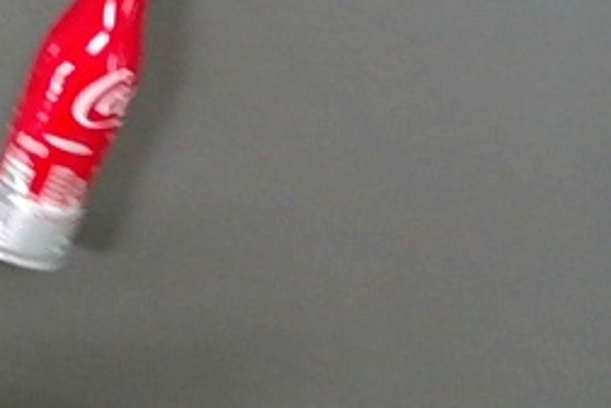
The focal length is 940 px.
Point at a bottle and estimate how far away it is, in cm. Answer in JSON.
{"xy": [78, 88], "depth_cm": 45.6}
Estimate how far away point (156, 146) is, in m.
0.52
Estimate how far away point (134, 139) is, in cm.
51.3
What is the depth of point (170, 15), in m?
0.50
